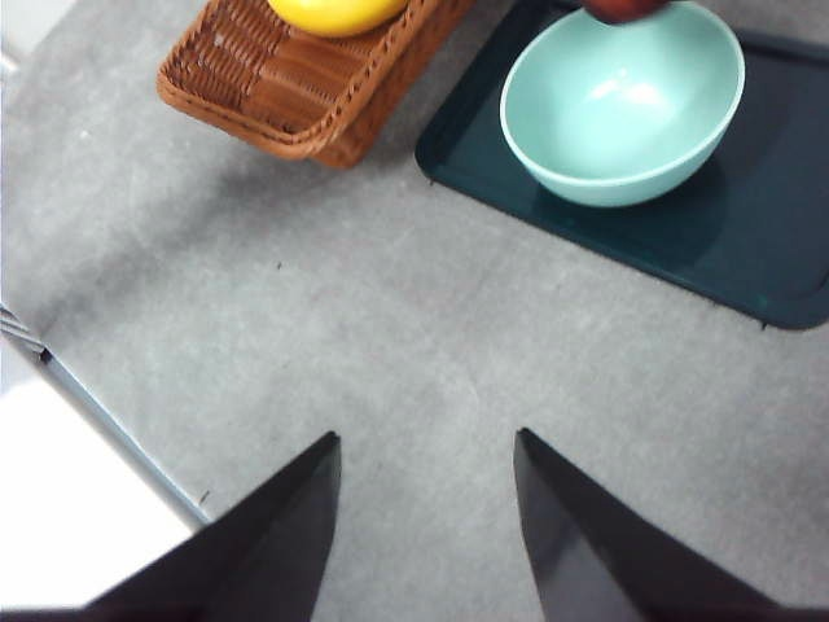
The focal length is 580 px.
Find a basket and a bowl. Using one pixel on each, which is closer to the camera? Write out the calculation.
Basket: at (299, 91), depth ≈ 46.5 cm
Bowl: at (621, 105), depth ≈ 35.7 cm
Depths: 35.7 < 46.5
Answer: bowl
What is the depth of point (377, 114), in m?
0.411
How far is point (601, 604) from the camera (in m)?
0.077
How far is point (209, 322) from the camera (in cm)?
41.6
